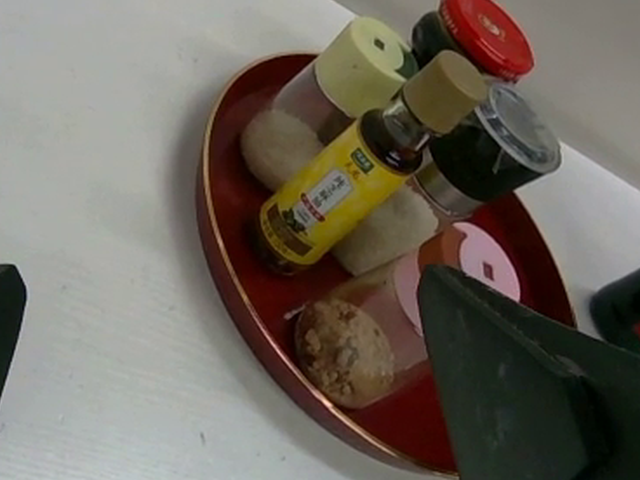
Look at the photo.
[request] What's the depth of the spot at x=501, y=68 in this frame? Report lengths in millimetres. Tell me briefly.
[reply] Somewhere near 379mm.
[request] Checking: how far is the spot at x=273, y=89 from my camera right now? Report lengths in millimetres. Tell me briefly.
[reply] The camera is 463mm from the spot at x=273, y=89.
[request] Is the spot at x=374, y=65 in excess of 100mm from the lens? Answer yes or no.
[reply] Yes
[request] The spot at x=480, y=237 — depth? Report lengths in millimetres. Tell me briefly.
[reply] The spot at x=480, y=237 sits about 324mm away.
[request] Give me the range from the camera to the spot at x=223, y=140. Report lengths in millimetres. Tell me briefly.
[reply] That's 408mm.
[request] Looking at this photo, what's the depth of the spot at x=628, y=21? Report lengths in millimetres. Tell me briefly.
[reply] Looks like 655mm.
